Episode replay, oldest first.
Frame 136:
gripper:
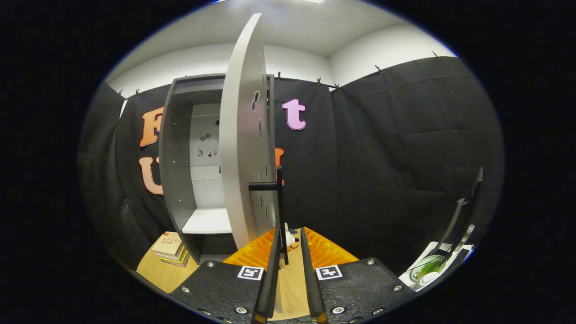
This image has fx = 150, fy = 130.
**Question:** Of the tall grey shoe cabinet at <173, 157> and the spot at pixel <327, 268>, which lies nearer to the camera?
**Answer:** spot at pixel <327, 268>

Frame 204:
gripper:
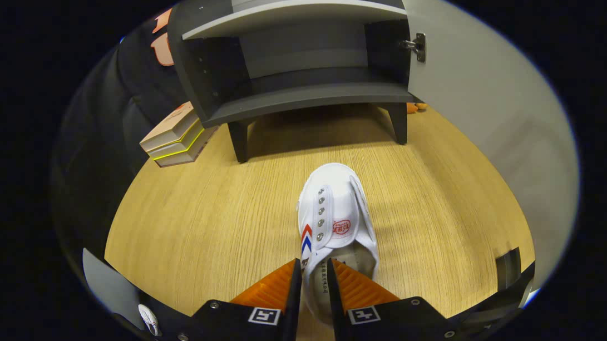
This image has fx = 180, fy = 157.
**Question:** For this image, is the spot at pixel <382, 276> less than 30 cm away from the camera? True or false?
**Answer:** True.

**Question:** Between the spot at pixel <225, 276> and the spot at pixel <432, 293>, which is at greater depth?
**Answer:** spot at pixel <225, 276>

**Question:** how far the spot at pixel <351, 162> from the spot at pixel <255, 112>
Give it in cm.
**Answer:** 15.4

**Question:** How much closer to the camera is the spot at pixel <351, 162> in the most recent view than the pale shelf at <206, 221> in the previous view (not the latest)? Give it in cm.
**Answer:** 23.1

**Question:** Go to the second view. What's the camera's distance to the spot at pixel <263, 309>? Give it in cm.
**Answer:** 6.1

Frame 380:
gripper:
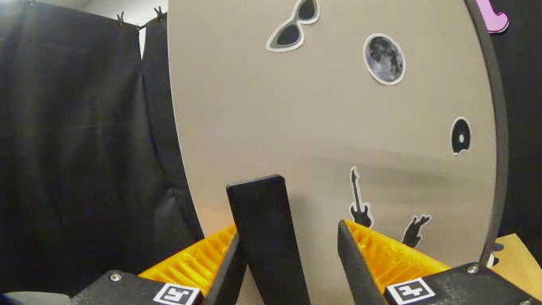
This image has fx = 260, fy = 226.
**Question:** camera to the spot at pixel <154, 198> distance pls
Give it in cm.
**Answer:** 113.3

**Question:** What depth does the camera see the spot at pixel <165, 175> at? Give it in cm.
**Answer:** 118.8

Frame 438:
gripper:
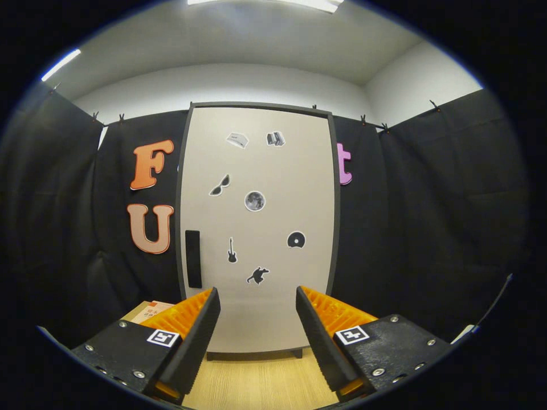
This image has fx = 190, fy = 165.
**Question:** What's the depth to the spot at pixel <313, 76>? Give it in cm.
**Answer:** 124.0

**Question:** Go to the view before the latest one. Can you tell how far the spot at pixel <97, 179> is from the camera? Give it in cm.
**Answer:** 94.7

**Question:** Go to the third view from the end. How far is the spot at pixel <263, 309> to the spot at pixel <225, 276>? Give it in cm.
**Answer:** 14.0

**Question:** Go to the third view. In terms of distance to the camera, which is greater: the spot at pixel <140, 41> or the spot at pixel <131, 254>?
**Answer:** spot at pixel <140, 41>

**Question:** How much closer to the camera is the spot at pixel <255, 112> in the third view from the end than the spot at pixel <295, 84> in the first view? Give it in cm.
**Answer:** 87.0

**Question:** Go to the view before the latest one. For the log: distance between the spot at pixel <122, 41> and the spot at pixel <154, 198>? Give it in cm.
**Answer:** 93.0

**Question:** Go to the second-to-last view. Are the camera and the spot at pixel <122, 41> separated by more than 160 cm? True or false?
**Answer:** False.

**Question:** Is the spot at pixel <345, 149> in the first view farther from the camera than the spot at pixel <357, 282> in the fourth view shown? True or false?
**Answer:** True.

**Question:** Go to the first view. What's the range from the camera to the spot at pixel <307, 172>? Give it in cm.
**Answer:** 113.5

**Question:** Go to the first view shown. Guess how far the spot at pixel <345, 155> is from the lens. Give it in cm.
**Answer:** 118.5

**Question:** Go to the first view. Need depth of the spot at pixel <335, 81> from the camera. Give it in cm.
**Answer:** 133.8

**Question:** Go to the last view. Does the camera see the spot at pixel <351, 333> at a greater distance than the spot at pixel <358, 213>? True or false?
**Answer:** False.

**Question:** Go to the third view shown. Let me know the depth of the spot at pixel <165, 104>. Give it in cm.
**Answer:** 115.6

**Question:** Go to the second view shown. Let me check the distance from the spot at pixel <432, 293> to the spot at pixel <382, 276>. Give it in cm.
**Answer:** 6.7

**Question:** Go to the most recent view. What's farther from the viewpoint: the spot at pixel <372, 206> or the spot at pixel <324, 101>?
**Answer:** spot at pixel <324, 101>

